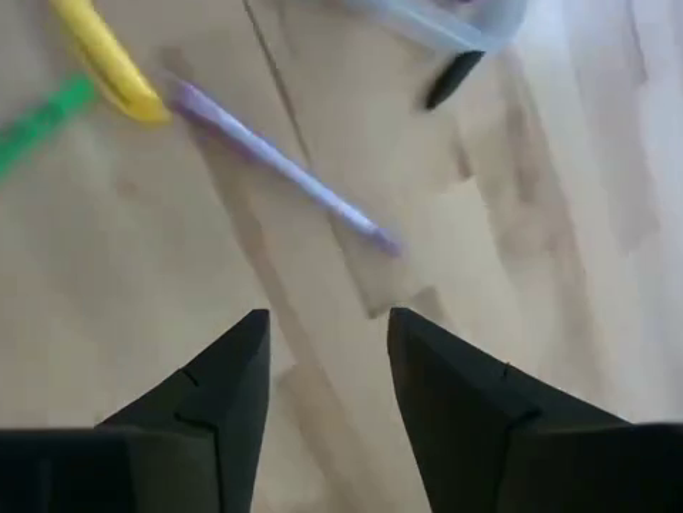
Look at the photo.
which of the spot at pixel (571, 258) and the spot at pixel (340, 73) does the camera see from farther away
The spot at pixel (571, 258) is the farther one.
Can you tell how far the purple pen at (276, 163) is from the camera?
Its depth is about 0.215 meters.
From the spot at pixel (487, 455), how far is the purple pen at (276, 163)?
I'd say 0.172 meters.
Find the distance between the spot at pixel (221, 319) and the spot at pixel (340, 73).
Looks like 0.131 meters.
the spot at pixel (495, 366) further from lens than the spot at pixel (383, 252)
nope
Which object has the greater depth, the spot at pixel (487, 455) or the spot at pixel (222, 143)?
The spot at pixel (222, 143) is further.
